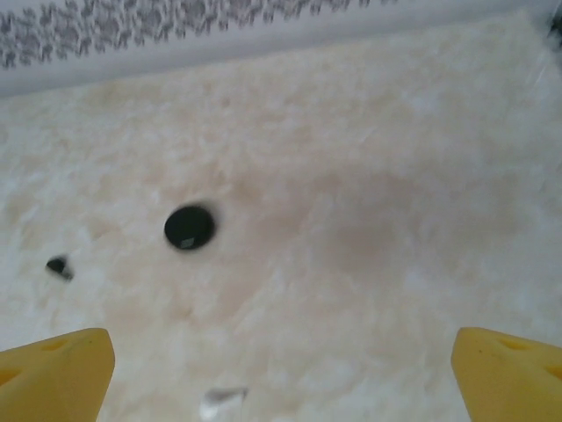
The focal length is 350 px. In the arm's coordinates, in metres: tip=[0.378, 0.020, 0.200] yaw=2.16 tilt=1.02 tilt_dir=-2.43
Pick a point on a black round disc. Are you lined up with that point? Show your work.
Black round disc: pixel (190, 228)
Spot straight below the gripper: (332, 398)
Gap right in the picture ≈ -0.122 m
Gap up in the picture ≈ 0.144 m
Picture right, in the arm's axes = (cos(yaw), sin(yaw)) = (cos(2.16), sin(2.16)) = (-0.556, 0.831)
Picture up, in the arm's axes = (-sin(yaw), cos(yaw)) = (-0.831, -0.556)
Move = gap right × picture right + gap up × picture up = -0.122 × (-0.556, 0.831) + 0.144 × (-0.831, -0.556) = (-0.052, -0.181) m
Goal = tip + move = (0.378, 0.020) + (-0.052, -0.181) = (0.326, -0.161) m
Distance to move = √((-0.052)² + (-0.181)²) = 0.188 m
Lined up (within 0.02 m)? 0.188 ≥ 0.02, so no
